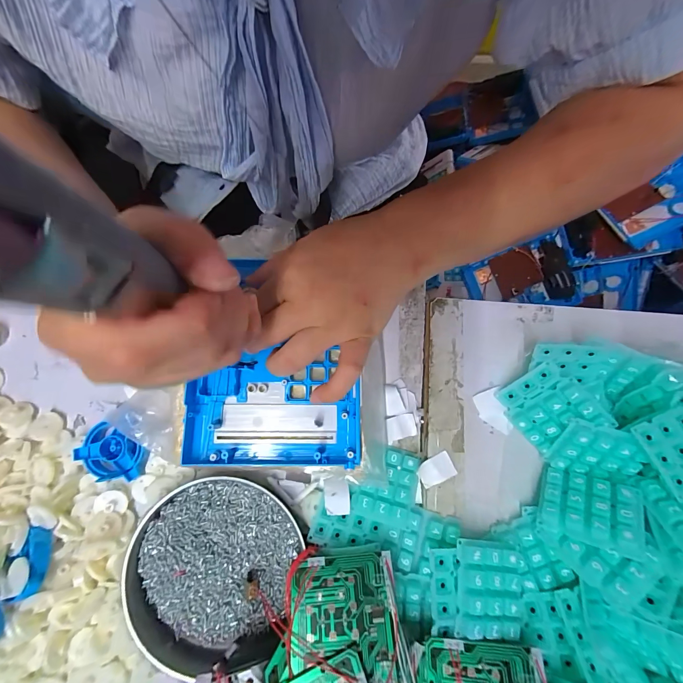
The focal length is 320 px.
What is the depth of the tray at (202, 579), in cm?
25.0
